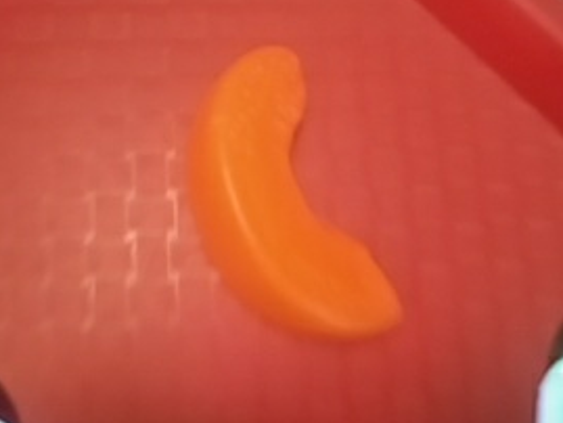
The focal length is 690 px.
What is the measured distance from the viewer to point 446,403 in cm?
14.4

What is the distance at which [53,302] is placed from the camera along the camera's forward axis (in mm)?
139

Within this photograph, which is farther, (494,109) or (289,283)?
(494,109)

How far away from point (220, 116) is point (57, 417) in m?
0.07

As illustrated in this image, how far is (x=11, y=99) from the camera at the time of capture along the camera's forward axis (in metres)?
0.14

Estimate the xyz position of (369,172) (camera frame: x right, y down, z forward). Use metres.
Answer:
(0.019, -0.008, 0.150)

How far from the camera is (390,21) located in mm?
157

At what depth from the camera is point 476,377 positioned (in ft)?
0.48

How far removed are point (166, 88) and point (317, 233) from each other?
46 millimetres

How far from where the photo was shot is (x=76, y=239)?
0.14 meters

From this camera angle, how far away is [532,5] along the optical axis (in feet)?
0.47

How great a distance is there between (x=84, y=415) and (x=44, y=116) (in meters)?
0.06

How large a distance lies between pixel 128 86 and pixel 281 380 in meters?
0.07

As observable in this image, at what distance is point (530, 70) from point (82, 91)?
0.10m

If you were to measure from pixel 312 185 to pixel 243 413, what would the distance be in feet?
0.16

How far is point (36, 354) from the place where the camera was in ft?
0.45

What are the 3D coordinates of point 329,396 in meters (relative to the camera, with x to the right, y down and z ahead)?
(0.010, 0.037, 0.141)

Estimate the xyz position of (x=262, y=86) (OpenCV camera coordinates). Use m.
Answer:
(-0.004, -0.025, 0.139)

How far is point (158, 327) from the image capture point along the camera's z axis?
14.1 cm
